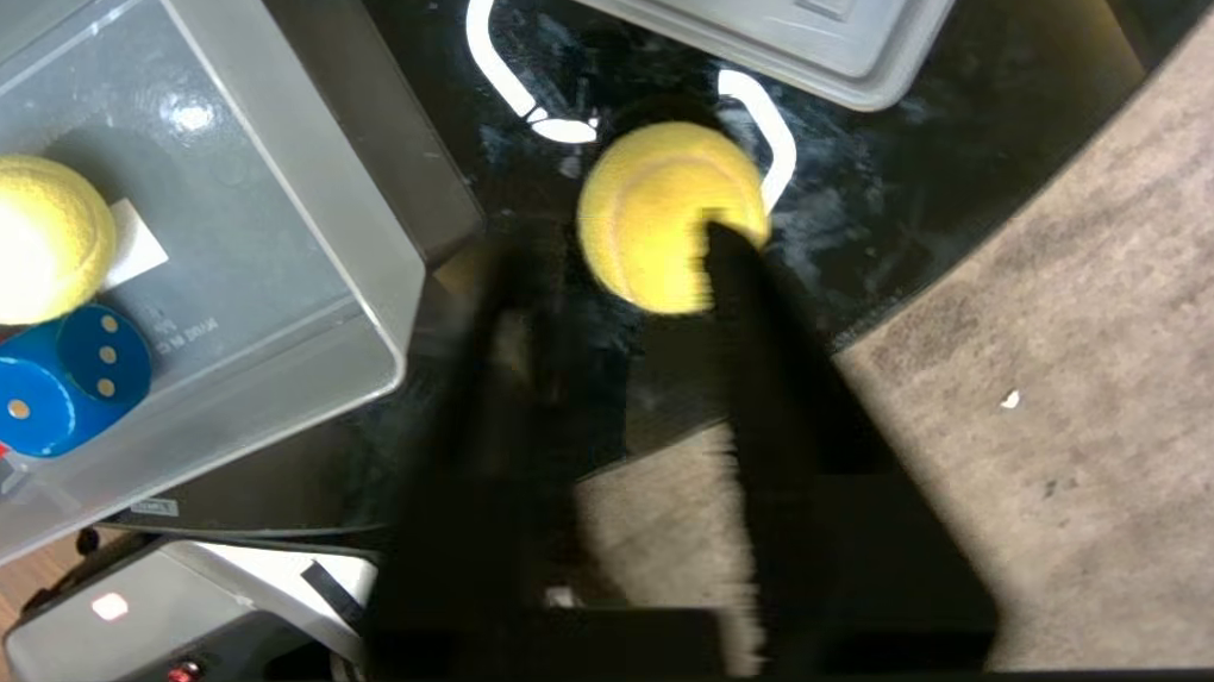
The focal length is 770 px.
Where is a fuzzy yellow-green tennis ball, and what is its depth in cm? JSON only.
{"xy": [7, 221], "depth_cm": 26.8}
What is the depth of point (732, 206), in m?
0.247
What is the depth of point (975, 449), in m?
0.830
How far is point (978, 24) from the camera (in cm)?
26.7
